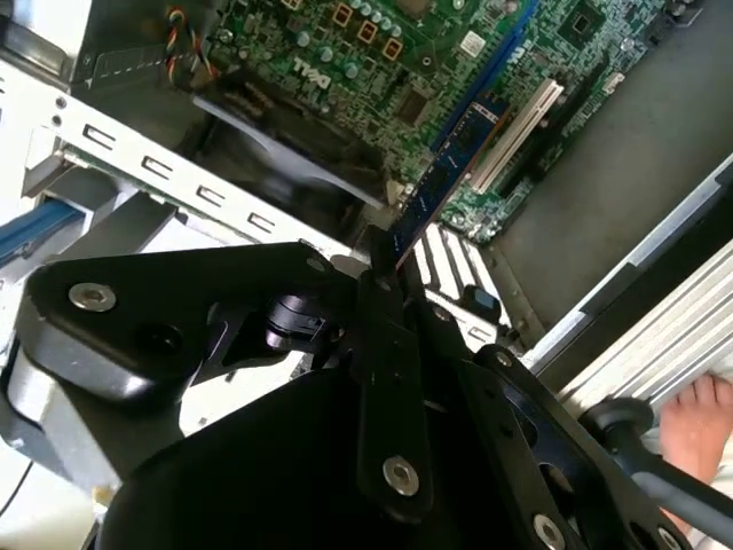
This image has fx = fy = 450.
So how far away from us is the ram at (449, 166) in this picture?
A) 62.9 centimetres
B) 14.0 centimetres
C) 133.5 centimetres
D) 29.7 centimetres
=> B) 14.0 centimetres
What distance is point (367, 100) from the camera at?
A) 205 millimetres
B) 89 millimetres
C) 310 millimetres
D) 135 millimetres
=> C) 310 millimetres
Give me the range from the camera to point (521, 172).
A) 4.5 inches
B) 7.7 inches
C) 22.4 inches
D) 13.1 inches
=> D) 13.1 inches
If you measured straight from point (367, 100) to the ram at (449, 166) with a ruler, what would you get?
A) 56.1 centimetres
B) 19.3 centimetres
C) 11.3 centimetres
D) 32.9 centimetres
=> B) 19.3 centimetres
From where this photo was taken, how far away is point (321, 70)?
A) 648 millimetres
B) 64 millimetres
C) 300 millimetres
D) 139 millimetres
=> C) 300 millimetres
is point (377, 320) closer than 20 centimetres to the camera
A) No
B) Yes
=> B) Yes
